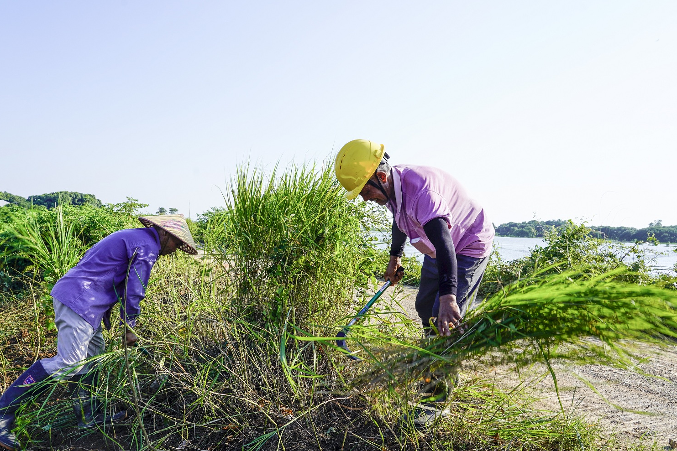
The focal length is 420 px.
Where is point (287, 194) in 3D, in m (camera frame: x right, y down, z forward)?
(-0.35, -0.21, 2.86)

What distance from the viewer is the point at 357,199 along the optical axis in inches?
126

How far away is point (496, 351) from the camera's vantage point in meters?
1.96

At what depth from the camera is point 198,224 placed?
548 centimetres

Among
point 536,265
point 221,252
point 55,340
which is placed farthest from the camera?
point 55,340

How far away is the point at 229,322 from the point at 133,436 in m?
0.86

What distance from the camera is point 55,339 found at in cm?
390

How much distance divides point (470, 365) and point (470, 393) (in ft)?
2.51

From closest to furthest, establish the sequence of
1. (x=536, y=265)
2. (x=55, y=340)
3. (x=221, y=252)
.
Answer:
(x=536, y=265)
(x=221, y=252)
(x=55, y=340)

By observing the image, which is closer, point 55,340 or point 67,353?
point 67,353

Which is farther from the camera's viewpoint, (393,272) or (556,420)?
(393,272)

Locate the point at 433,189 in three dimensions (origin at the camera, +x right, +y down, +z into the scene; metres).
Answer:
(0.55, -0.21, 2.47)

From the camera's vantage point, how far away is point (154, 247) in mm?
2849

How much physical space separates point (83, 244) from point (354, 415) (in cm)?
460

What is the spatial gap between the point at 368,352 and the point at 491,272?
6.62m

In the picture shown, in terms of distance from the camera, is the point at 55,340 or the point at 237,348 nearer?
the point at 237,348

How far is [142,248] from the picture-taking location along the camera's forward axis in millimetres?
2759

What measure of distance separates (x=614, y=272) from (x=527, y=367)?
64 centimetres

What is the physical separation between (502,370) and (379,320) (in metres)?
1.05

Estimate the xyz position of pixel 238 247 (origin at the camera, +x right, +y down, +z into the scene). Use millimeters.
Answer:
(-686, 151, 2852)

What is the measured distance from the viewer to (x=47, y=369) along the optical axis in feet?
8.18

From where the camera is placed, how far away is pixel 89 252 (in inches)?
109

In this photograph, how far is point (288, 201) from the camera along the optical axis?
2847mm
